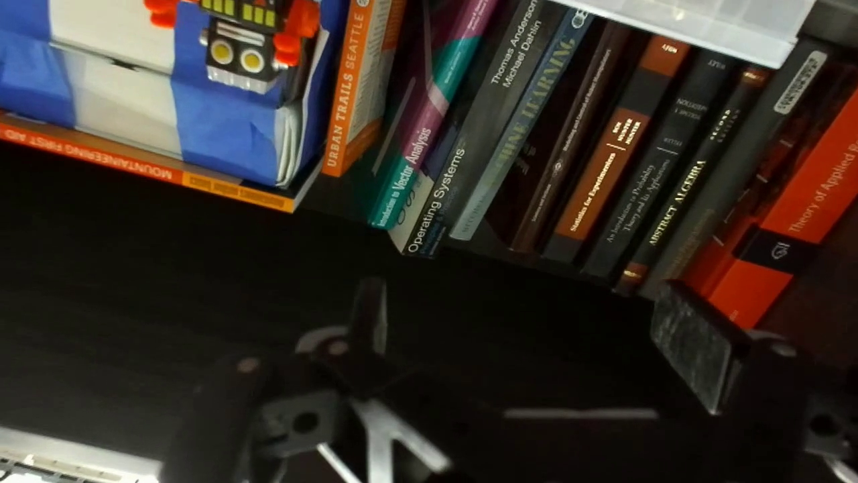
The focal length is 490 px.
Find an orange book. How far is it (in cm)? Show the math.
Location: (791, 247)
Edge pixels: (779, 194), (829, 230)
Apparent span = √((829 - 779)² + (230 - 194)²) = 62 px
Physical span ≈ 4.7 cm
Depth = focal length × physical span / apparent span = 490 × 4.7 / 62 = 37.1 cm
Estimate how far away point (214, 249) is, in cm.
48.4
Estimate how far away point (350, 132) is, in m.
0.343
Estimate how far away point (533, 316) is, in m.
0.550
